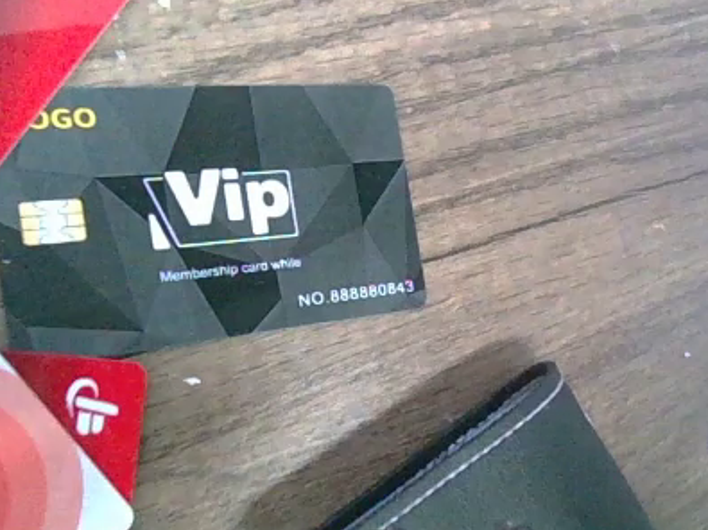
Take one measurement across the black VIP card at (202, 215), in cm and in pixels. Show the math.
Physical size ≈ 5.3 cm
Opposite edges: (181, 88), (222, 337)
Apparent size = √((222 − 181)² + (337 − 88)²) = 252 px
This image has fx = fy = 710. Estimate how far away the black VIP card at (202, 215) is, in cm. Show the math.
Distance from the camera = focal length × physical size ÷ apparent size = 710 × 5.3 ÷ 252 = 14.9 cm
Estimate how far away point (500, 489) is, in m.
0.15
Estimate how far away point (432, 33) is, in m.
0.17
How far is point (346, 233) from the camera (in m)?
0.16
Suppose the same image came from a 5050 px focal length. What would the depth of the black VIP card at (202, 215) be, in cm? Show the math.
Distance from the camera = focal length × physical size ÷ apparent size = 5050 × 5.3 ÷ 252 = 106.2 cm
